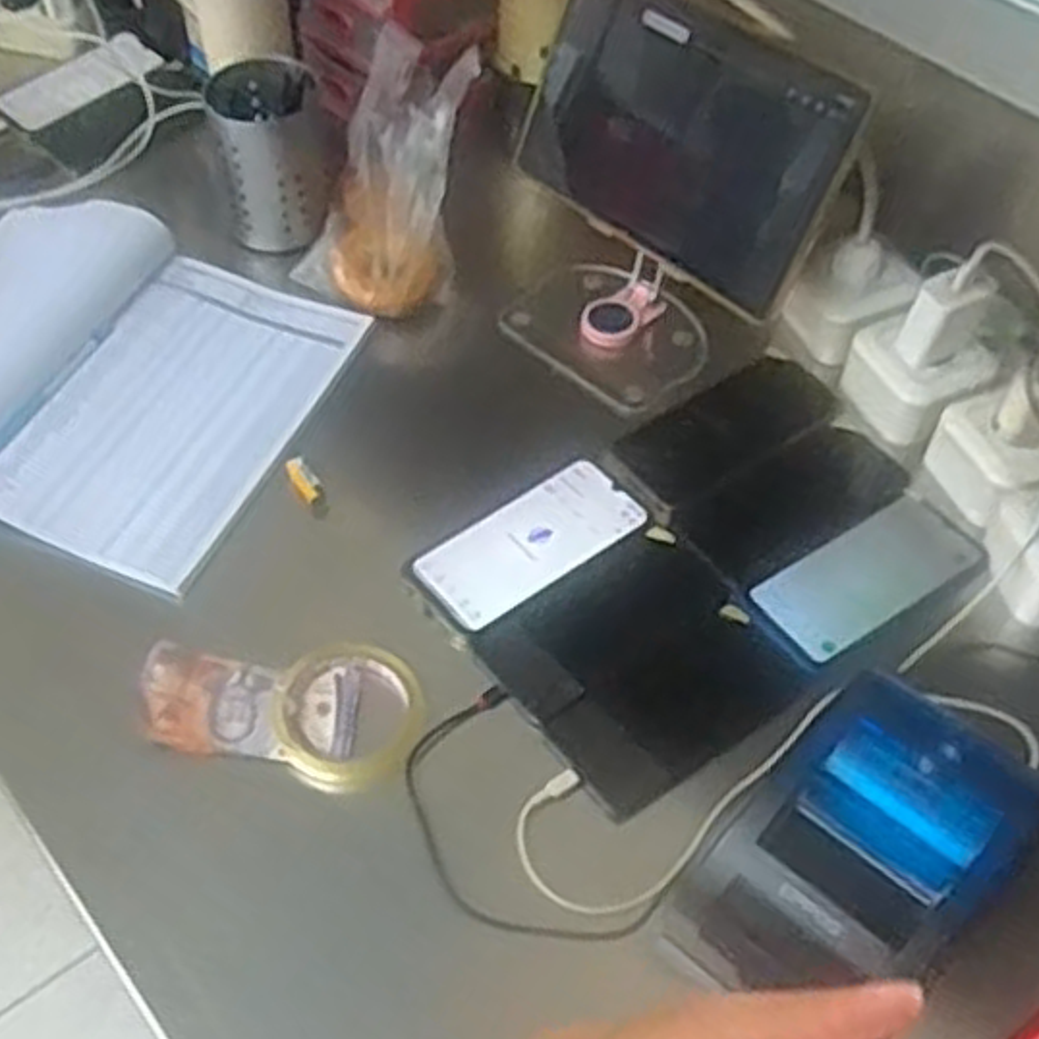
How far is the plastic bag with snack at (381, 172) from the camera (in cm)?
94.8
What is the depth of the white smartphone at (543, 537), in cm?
81.4
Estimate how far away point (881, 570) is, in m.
0.784
